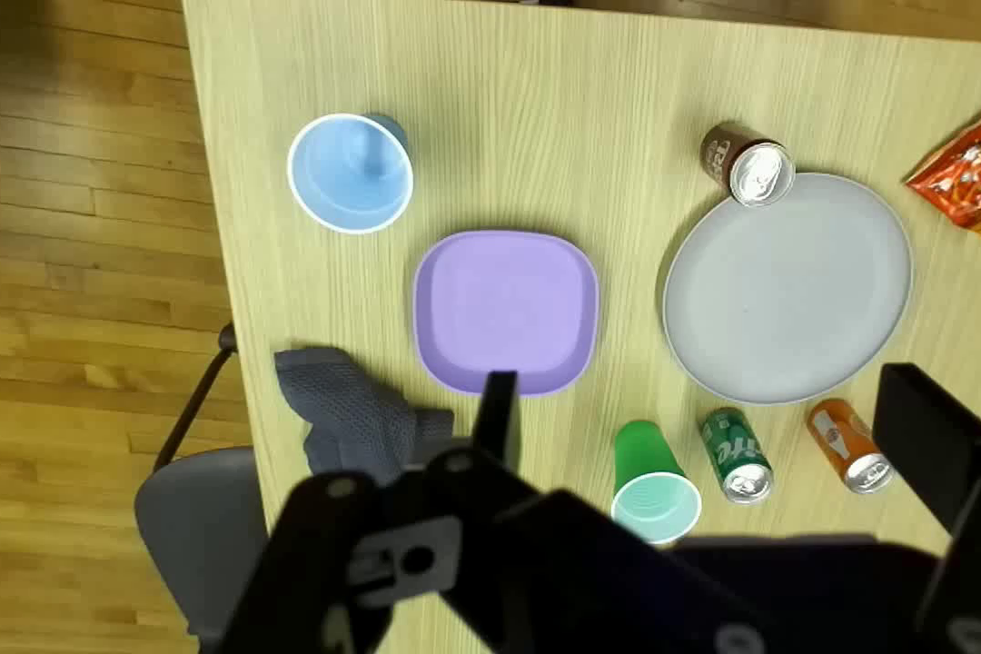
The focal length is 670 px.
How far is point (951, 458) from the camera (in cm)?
13.0
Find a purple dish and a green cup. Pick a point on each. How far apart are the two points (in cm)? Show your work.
Purple dish: at (505, 282), depth ≈ 67.6 cm
Green cup: at (658, 498), depth ≈ 70.5 cm
Difference in the image plane ≈ 27.7 cm
Depth difference = 70.5 − 67.6 = 2.9 cm
Total distance = √(difference in the image plane² + depth difference²) = √(27.7² + 2.9²) = 27.9 cm
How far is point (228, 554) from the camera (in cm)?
115.8
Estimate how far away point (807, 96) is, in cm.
61.5
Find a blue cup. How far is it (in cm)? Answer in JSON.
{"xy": [351, 173], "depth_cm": 59.9}
